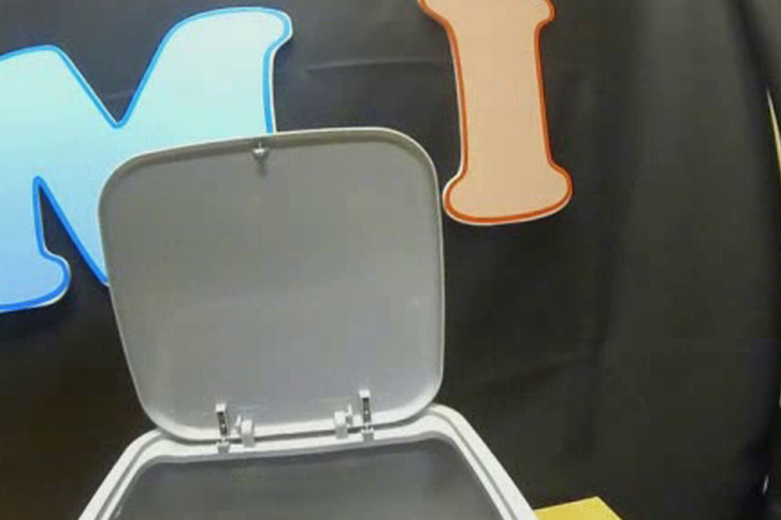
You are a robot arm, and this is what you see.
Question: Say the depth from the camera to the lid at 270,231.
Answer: That's 0.292 m.

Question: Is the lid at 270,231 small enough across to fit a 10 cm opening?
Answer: No.

